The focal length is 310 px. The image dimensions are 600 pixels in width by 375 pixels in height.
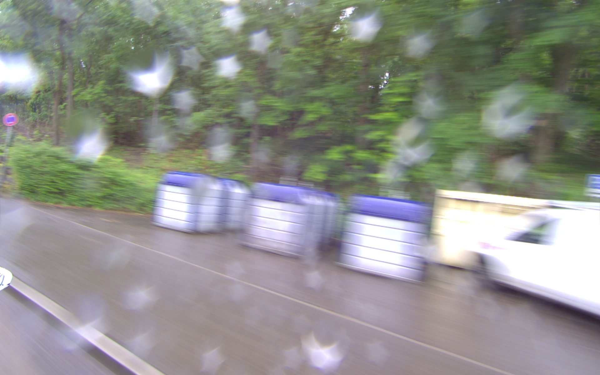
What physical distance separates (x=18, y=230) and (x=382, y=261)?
755 cm

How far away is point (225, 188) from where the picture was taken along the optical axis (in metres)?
9.75

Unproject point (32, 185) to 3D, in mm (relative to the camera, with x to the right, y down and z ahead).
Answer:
(-9343, -361, 10708)

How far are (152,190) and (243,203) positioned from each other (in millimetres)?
4759

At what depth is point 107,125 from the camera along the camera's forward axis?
18.3 m

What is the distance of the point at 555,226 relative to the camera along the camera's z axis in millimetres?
5605

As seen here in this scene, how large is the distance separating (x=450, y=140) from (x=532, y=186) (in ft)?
15.5

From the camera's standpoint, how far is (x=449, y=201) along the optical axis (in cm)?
918

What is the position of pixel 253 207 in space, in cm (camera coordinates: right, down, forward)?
(-120, 28, 775)

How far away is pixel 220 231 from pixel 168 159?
9.71 metres

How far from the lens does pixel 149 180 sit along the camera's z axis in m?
12.1

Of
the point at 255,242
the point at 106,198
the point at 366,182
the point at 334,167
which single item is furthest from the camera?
the point at 334,167

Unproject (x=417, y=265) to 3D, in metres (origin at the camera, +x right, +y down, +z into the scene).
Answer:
(2.34, 1.36, 6.24)

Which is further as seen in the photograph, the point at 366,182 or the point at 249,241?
the point at 366,182

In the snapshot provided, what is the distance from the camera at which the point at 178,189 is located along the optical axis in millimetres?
8800

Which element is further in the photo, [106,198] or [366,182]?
[366,182]

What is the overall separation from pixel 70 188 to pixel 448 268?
42.2ft

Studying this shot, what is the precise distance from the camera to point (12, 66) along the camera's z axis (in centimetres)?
1590

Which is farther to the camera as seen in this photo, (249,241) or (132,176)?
(132,176)

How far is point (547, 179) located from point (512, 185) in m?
1.37

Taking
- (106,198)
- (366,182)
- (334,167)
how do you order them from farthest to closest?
(334,167), (366,182), (106,198)

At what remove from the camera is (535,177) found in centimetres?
1279

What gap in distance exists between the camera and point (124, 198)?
455 inches
